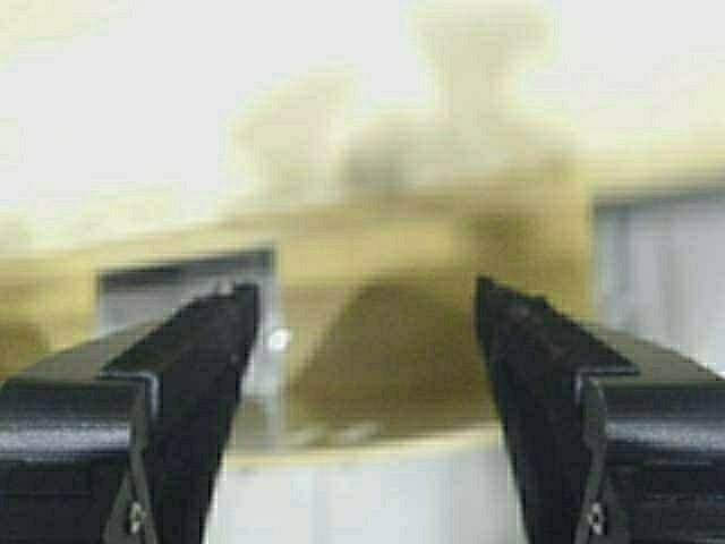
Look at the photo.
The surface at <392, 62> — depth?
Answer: 591 mm
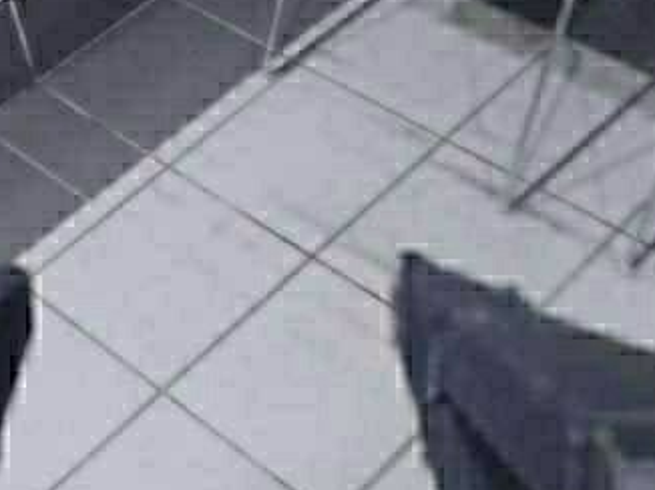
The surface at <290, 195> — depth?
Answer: 1772 mm
